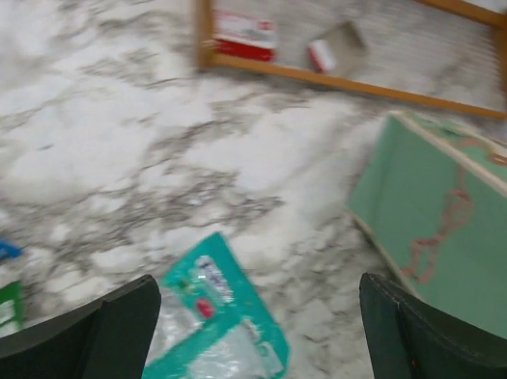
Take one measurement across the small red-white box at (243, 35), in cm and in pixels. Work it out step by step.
Actual size ~ 6.2 cm
Opposite edges: (216, 30), (275, 42)
Size in pixels = sqrt((275 - 216)**2 + (42 - 30)**2) = 60 px
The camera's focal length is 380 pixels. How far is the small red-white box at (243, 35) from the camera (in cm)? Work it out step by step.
Distance from the camera = focal length * actual size / size in pixels = 380 * 6.2 / 60 = 39.3 cm
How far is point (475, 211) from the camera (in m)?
0.266
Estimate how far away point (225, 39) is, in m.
0.362
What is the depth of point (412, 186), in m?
0.321
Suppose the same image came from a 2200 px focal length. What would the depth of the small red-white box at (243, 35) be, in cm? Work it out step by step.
Distance from the camera = focal length * actual size / size in pixels = 2200 * 6.2 / 60 = 227.3 cm
